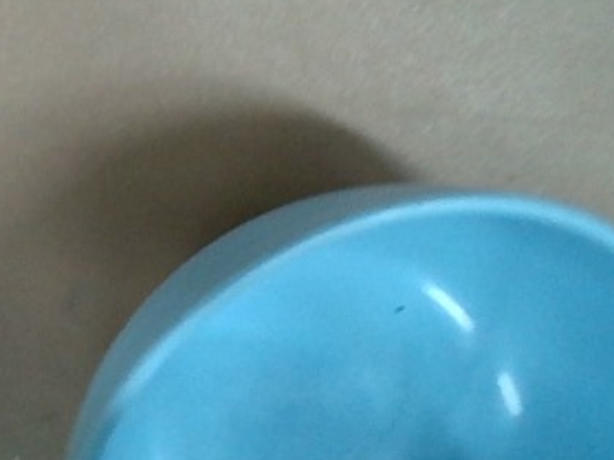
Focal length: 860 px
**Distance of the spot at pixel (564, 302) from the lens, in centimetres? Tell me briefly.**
Looks like 18.9 cm.

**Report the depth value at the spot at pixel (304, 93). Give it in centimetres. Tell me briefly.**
About 18.6 cm.

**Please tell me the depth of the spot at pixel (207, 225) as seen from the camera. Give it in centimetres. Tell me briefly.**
That's 18.9 cm.

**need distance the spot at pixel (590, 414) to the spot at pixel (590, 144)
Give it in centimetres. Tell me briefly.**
6.3 cm or so.

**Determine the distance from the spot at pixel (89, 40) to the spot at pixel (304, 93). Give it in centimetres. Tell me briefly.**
Roughly 4.8 cm.

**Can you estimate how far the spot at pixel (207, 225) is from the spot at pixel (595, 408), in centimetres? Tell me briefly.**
9.2 cm

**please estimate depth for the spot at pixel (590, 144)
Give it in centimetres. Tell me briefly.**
Its depth is about 21.4 cm.

